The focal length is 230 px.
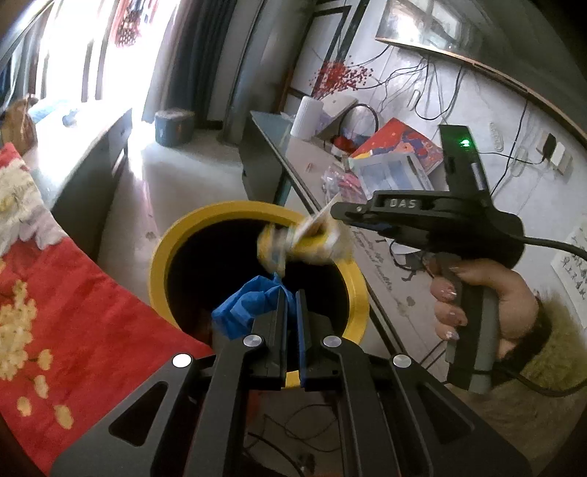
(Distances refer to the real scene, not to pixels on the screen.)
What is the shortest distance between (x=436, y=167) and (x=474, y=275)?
65.9 centimetres

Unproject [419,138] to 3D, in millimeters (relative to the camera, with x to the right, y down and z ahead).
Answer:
(450, -355, 656)

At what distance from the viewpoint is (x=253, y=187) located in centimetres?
104.4

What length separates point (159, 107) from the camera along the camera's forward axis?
139.6cm

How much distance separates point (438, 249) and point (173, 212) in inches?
43.62

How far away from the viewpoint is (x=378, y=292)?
40.9 centimetres

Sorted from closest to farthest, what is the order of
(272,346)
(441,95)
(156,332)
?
(272,346) < (156,332) < (441,95)

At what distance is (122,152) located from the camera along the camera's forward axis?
40.01 inches

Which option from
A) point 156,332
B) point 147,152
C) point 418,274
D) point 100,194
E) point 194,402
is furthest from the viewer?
point 147,152

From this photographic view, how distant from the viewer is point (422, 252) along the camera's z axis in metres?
0.54

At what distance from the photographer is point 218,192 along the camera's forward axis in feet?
3.97

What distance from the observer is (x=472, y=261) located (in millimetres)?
125

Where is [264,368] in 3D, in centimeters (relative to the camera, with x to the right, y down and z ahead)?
(-0.9, 4.2, 6.4)

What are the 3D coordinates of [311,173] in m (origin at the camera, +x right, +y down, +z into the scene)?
(0.058, -0.207, 0.694)

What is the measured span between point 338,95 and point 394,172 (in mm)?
545

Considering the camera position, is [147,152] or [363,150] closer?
[363,150]

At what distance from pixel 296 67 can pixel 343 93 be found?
897mm

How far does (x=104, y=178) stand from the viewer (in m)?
0.72

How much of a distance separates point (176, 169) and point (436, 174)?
139.4 cm

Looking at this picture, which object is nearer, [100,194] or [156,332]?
[156,332]

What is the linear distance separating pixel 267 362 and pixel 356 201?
581 mm

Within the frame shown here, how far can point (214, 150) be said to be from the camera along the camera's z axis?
5.137ft

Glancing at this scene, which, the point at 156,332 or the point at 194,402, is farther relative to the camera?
the point at 156,332
